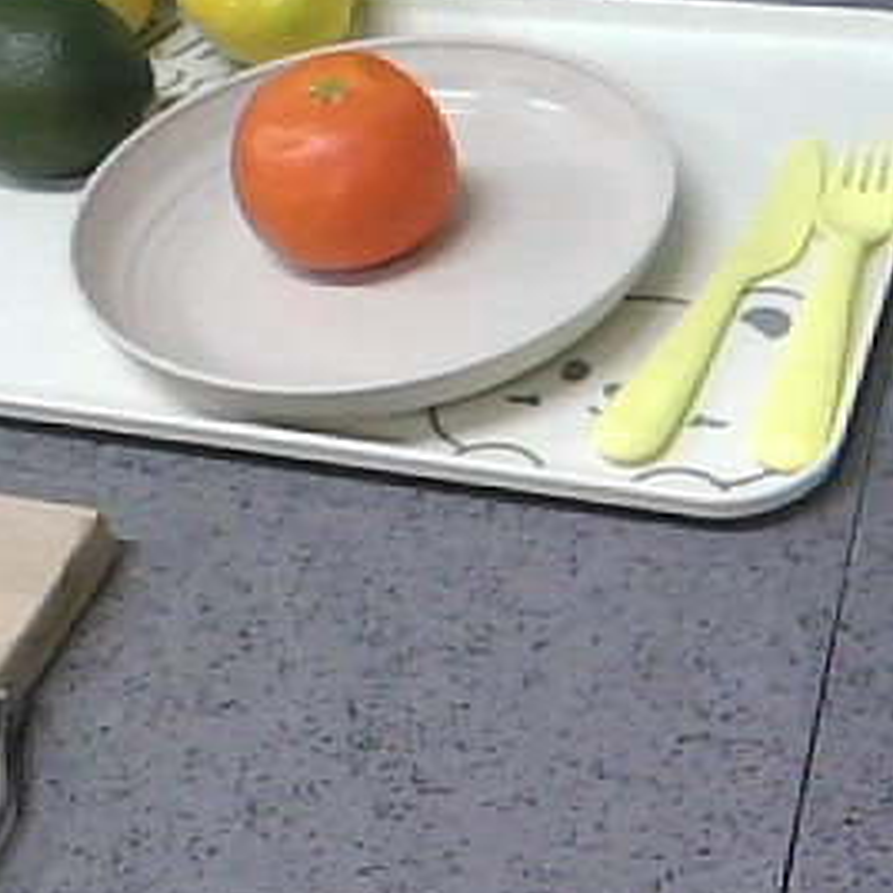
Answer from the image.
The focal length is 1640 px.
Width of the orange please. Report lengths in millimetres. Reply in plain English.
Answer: I'd estimate 69 millimeters.
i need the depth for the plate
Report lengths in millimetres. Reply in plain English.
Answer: The camera is 582 millimeters from the plate.
